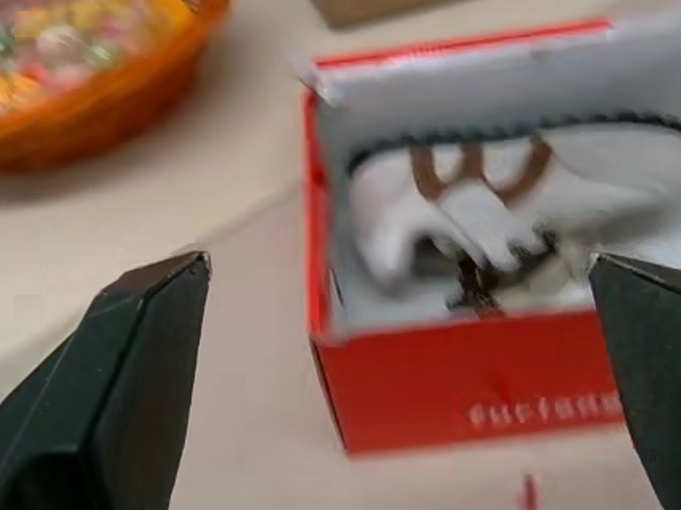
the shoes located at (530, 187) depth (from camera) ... 270 mm
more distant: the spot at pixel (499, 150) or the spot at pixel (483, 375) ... the spot at pixel (499, 150)
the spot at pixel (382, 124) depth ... 305 mm
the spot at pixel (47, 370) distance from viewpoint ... 67 mm
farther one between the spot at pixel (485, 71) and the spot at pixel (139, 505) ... the spot at pixel (485, 71)
